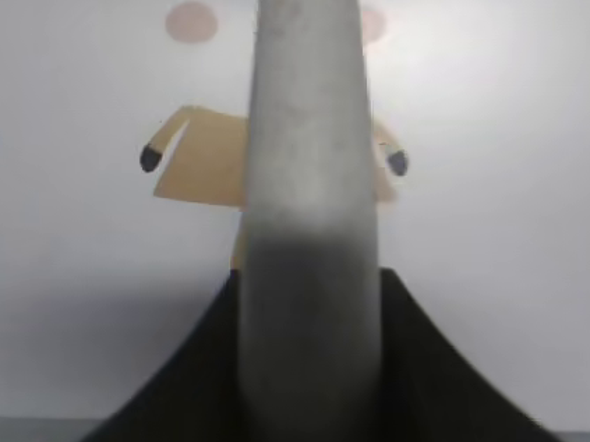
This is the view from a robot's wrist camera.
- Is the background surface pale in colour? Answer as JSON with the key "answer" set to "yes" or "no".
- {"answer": "yes"}
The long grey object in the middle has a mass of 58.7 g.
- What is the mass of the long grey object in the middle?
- The long grey object in the middle has a mass of 58.7 g.
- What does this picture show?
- A blurry, long grey object runs down the middle of the view in front of a pale surface, with a flat tan shape with dark-tipped arms partly hidden behind it and dark shapes at the bottom.
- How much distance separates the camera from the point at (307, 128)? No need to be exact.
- approximately 10 cm
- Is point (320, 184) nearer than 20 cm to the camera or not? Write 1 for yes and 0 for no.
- 1
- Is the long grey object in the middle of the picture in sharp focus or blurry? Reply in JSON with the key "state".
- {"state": "blurry"}
